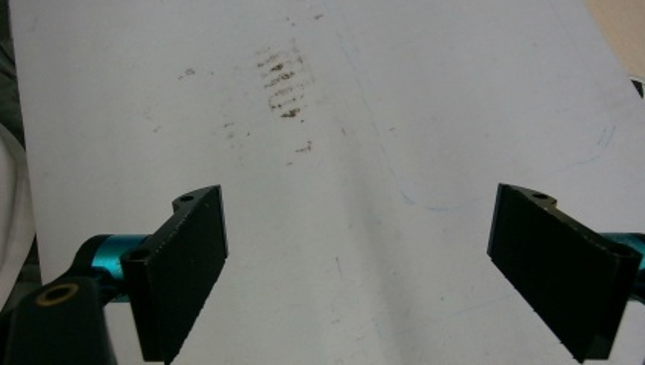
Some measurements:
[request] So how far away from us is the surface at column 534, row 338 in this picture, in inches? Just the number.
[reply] 9.0
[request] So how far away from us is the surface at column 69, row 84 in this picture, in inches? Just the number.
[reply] 12.1
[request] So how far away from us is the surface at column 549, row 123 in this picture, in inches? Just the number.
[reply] 10.2
